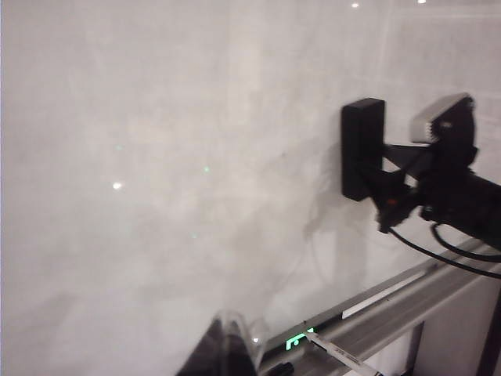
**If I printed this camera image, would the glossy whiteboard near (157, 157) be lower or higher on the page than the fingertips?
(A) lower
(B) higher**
B

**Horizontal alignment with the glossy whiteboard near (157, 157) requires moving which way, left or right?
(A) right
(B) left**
B

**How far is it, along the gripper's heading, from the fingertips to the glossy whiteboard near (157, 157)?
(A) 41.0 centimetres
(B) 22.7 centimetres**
B

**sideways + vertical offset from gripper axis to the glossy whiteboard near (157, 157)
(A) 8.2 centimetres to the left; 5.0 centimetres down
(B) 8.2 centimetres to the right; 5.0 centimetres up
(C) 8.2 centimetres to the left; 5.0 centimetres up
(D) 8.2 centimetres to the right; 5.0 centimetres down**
A

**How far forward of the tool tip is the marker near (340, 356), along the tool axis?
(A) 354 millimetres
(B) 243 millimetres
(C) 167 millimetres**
B

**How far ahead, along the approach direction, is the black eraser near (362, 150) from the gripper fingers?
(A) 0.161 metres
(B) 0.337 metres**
B

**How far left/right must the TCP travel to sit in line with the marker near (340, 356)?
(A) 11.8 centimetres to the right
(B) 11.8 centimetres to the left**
A

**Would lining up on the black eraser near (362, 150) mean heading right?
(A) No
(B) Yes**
B

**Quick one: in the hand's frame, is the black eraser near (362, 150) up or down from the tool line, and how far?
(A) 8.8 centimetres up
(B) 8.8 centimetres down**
B

